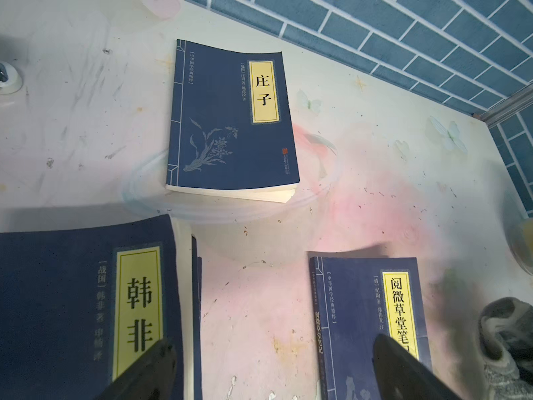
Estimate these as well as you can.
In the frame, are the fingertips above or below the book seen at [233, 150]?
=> In the frame, the fingertips are below the book seen at [233, 150].
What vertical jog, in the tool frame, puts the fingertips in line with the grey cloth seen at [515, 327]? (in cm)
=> You'd move 14.5 centimeters down.
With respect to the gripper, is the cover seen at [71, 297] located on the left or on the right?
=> Confirmed: left.
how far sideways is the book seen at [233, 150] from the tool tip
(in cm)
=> It comes to 4.3 centimeters left.
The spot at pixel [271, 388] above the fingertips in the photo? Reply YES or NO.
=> NO.
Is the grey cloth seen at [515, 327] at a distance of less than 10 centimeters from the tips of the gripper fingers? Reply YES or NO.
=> NO
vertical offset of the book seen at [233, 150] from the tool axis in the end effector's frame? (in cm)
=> It's 3.6 centimeters up in the gripper's frame.
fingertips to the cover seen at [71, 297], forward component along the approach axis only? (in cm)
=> 2.8 centimeters or so.
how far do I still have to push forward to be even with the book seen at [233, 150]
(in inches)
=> About 7.0 inches.
